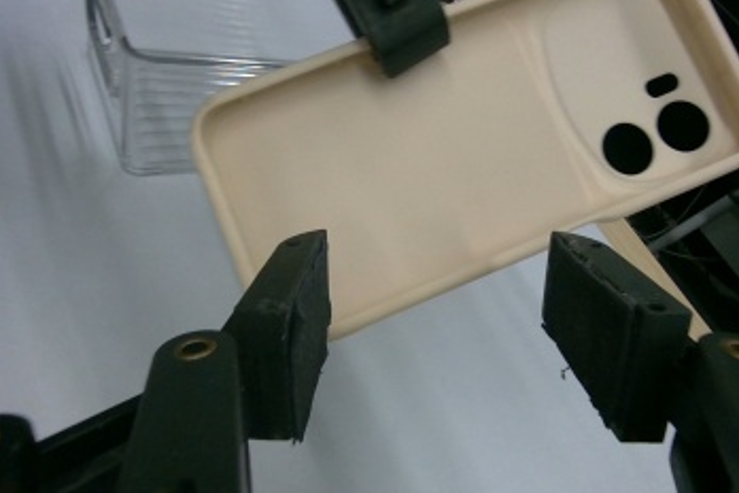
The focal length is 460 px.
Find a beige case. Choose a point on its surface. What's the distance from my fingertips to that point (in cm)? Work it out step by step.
Where the fingertips would meet: pixel (434, 264), depth ≈ 11.2 cm
Beige case: pixel (447, 160), depth ≈ 14.3 cm
Forward = object depth - fingertip depth = 14.3 - 11.2 = 3.1 cm
Right of the fingertips ≈ 0.6 cm
Down from the fingertips ≈ -3.0 cm
Straight-line distance = sqrt(forward^2 + right^2 + down^2) = sqrt(3.1^2 + 0.6^2 + (-3.0)^2) = 4.4 cm
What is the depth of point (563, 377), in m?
0.290
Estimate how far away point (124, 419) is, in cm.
6.2
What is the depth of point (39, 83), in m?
0.233
